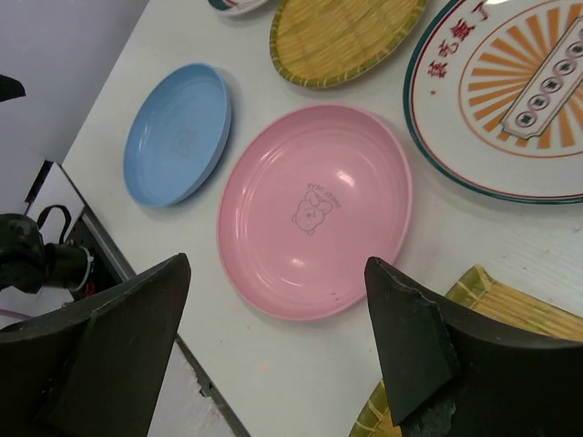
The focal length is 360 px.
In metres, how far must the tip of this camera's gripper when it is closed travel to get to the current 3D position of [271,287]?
0.20

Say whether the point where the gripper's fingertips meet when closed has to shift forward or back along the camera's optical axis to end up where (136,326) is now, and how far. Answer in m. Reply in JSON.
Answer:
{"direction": "back", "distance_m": 0.051}

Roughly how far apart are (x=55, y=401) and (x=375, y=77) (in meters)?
0.34

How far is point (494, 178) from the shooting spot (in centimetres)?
25.7

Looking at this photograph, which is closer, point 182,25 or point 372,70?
point 372,70

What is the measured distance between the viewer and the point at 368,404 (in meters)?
0.24

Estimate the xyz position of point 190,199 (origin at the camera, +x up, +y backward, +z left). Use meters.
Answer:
(0.030, -0.445, 0.126)

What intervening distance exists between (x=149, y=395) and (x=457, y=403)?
0.09 metres

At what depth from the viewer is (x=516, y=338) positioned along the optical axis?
0.215 feet

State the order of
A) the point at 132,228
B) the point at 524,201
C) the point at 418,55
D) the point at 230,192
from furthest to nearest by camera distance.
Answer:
the point at 132,228 > the point at 230,192 > the point at 418,55 > the point at 524,201

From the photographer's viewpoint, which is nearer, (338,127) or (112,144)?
(338,127)

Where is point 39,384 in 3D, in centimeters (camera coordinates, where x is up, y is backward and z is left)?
(-2.8, -6.2, 4.4)

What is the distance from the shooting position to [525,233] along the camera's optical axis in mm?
239

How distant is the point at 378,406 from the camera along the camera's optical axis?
23.6 centimetres

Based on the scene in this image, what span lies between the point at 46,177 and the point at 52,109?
0.14 m

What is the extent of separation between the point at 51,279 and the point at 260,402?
34.0 centimetres

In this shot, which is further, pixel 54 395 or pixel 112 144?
pixel 112 144

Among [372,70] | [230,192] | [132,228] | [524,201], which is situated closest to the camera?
[524,201]

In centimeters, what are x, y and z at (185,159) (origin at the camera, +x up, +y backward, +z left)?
(8.4, -46.7, 13.9)

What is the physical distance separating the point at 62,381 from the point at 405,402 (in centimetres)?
8.3

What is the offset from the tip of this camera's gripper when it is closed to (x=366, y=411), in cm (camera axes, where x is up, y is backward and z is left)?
(-10.9, -8.7, -5.6)

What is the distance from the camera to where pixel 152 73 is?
0.58 meters

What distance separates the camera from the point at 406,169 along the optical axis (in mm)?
274

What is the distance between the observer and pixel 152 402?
0.364 ft

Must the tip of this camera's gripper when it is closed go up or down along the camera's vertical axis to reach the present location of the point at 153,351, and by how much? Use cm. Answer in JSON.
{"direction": "down", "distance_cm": 2.3}

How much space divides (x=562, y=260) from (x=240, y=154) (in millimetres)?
319

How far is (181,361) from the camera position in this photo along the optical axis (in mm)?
386
